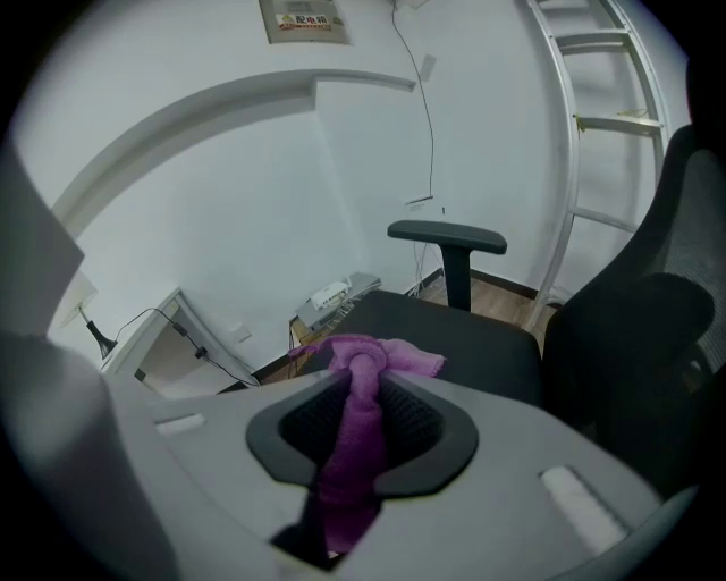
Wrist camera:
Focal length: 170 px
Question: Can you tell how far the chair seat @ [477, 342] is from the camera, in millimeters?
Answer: 300

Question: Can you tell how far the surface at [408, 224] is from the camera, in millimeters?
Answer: 364

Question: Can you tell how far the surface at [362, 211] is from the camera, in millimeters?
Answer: 905

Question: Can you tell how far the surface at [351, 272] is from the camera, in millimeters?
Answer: 1035

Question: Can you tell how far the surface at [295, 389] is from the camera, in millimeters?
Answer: 75

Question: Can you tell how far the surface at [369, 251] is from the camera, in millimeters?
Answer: 1006

